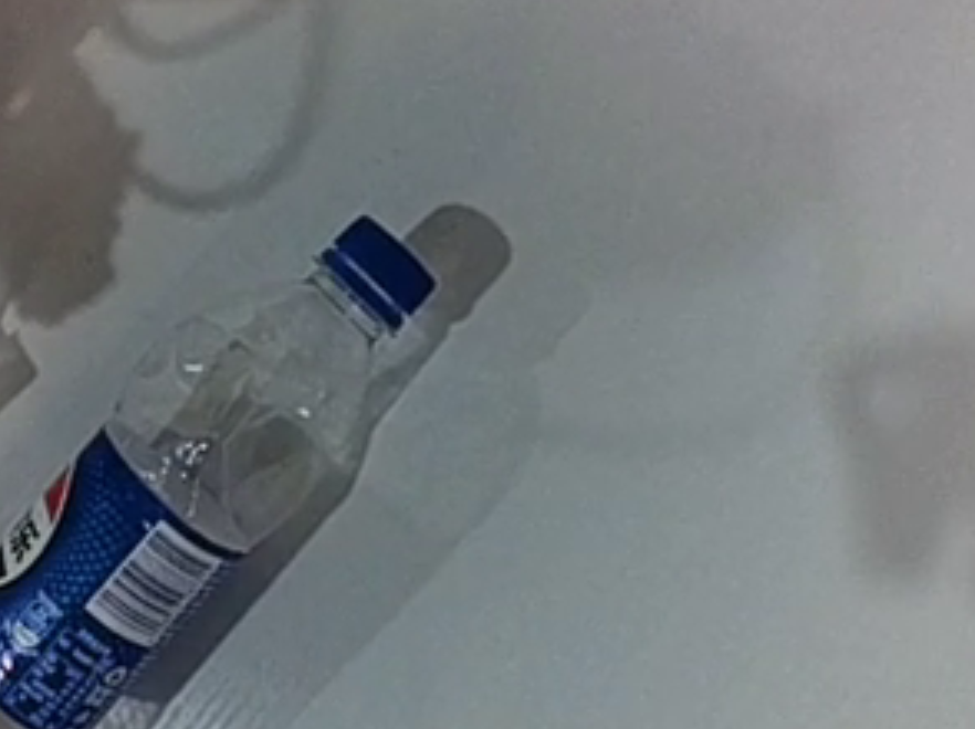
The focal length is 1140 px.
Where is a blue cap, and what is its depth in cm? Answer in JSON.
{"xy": [369, 256], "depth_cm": 31.0}
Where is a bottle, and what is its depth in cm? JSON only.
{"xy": [250, 409], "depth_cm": 31.8}
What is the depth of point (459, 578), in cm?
33.2
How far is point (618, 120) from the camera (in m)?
0.36
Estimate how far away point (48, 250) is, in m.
0.37
